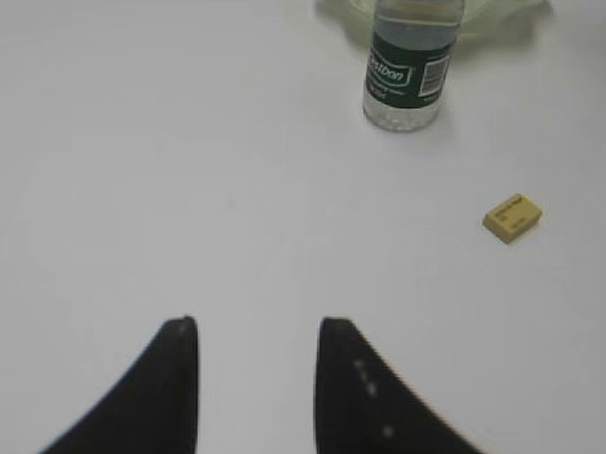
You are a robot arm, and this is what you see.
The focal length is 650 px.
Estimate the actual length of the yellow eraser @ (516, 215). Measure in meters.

Around 0.034 meters, longest side.

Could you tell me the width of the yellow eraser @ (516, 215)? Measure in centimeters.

Close to 2.2 centimeters.

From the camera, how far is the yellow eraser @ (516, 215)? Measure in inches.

I'd estimate 17.0 inches.

